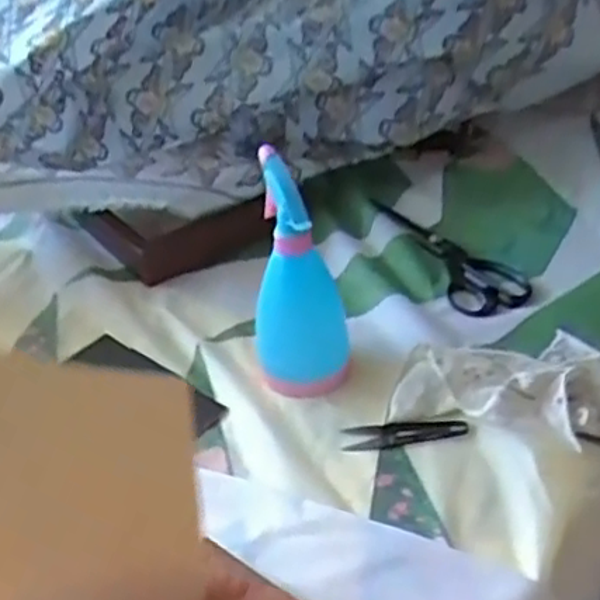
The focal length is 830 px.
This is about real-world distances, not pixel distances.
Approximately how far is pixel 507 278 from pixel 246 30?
0.38 metres

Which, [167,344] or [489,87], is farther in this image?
[489,87]

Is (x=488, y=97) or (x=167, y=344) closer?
(x=167, y=344)

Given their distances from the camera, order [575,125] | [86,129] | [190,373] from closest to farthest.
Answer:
[190,373], [86,129], [575,125]

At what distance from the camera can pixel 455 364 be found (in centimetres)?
69.3

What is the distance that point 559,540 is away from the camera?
58.4 centimetres

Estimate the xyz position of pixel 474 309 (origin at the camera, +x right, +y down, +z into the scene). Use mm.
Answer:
(168, 10, 809)

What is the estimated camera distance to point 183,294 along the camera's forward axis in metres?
0.84

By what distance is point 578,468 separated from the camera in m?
0.63

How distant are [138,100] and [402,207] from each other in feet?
1.07

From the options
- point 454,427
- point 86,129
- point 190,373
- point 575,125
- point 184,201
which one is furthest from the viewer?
point 575,125

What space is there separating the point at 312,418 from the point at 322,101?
1.354ft

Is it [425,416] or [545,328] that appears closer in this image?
[425,416]

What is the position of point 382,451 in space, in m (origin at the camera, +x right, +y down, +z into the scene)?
(0.067, 0.122, 0.665)

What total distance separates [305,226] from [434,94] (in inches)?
16.09

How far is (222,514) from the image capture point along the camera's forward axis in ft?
2.01

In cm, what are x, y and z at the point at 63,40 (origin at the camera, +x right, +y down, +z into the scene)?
(-25.6, -28.1, 90.0)

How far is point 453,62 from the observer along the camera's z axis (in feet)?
3.04

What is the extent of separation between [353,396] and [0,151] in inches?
21.01

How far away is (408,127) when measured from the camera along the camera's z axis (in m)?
0.97

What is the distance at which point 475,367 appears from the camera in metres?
0.69

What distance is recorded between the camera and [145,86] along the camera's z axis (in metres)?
0.95

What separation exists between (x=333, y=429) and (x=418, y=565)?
155 mm
